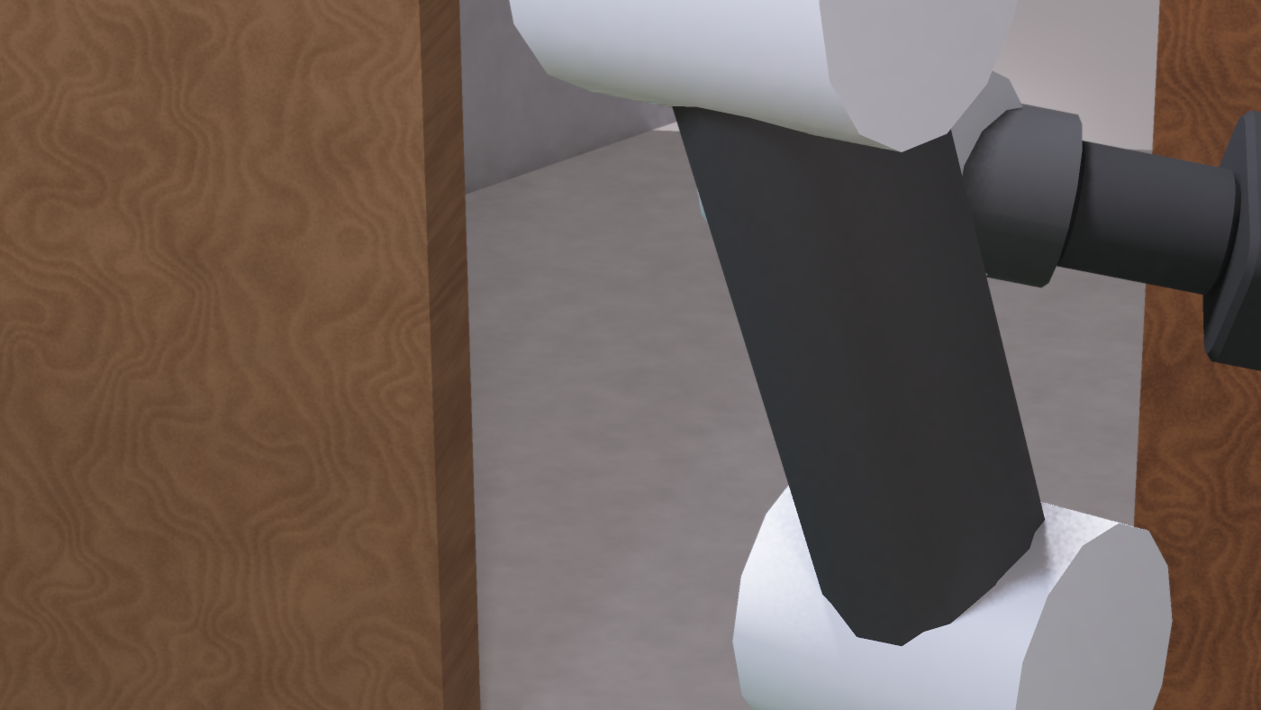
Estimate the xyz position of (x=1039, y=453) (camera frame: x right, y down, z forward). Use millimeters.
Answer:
(482, 116, 3563)

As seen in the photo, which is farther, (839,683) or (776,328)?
(839,683)

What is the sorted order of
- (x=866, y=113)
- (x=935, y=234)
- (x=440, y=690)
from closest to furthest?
(x=866, y=113) → (x=935, y=234) → (x=440, y=690)

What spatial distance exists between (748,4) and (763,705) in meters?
0.241

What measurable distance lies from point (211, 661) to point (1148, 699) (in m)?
1.953

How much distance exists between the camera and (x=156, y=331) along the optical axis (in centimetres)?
258.0

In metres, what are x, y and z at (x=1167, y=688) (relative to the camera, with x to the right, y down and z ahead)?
(0.481, 0.299, 2.704)

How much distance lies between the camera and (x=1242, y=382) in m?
2.597

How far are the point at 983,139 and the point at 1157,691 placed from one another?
0.272m

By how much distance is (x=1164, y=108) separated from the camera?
2.530 m

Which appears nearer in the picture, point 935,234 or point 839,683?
point 935,234

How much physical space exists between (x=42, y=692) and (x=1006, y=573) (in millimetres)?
2078

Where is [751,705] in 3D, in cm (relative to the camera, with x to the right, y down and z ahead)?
(3.2, 9.3, 80.7)

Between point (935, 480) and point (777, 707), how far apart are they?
0.099 metres

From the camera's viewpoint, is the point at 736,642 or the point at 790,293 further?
the point at 736,642

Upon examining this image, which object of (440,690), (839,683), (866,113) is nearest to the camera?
(866,113)

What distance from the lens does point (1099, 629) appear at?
0.770m

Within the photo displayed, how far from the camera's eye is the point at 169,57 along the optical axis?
2.494 metres

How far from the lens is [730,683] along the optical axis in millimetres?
2989

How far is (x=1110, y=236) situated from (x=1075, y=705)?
0.974 feet

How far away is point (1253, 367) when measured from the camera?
1039mm

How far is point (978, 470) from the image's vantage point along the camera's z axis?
2.405 feet

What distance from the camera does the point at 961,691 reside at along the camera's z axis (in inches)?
29.62
